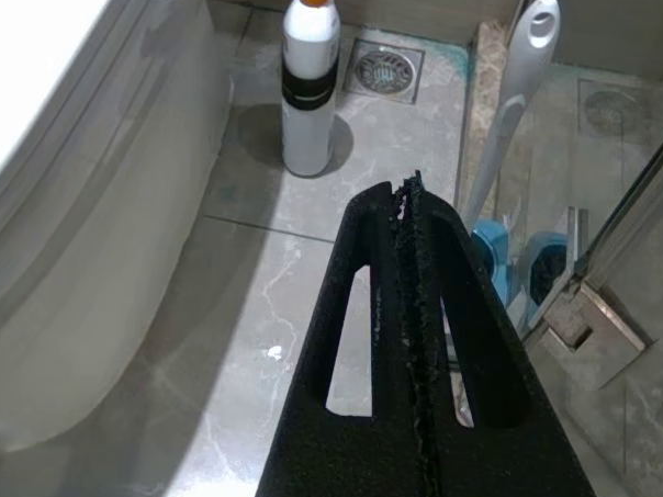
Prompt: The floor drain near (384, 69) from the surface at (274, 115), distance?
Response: 16.7 cm

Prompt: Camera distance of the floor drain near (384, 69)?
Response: 95.3 cm

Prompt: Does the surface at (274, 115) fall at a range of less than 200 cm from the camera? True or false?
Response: true

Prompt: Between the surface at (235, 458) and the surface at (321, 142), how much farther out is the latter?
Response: 11.3 cm

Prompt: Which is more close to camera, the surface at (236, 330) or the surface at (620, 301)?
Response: the surface at (620, 301)

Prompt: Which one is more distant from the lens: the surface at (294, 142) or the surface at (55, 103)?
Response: the surface at (294, 142)

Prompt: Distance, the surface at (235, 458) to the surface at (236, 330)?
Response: 13.7 cm

